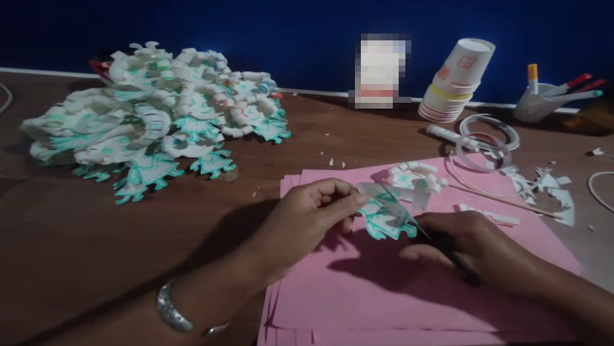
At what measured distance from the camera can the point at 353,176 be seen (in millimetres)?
378

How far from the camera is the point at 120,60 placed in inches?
13.26

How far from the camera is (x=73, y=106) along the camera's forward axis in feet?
1.199

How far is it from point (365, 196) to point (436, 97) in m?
0.273

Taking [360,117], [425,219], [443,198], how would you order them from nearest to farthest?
[425,219]
[443,198]
[360,117]

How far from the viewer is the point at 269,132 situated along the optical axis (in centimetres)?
42.6

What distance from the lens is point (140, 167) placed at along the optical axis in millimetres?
379

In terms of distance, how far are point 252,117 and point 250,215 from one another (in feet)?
0.619

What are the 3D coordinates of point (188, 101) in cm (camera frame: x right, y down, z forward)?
(-15.5, -12.6, 36.4)

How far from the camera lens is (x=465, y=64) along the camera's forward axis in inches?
12.26

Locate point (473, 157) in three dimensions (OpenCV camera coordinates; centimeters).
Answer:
(25.4, -2.6, 38.3)

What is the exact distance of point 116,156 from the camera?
0.375 m

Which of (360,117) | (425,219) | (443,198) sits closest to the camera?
(425,219)

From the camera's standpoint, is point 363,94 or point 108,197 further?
point 363,94

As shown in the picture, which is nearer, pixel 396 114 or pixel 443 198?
pixel 443 198

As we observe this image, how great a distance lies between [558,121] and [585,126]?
0.041 metres

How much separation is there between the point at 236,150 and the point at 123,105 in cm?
15.3

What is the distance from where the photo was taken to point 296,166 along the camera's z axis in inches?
15.58

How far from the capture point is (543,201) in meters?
0.338

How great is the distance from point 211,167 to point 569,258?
45.9 centimetres

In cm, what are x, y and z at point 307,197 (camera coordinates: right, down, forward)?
(0.2, 3.0, 27.1)

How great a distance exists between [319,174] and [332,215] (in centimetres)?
14.0
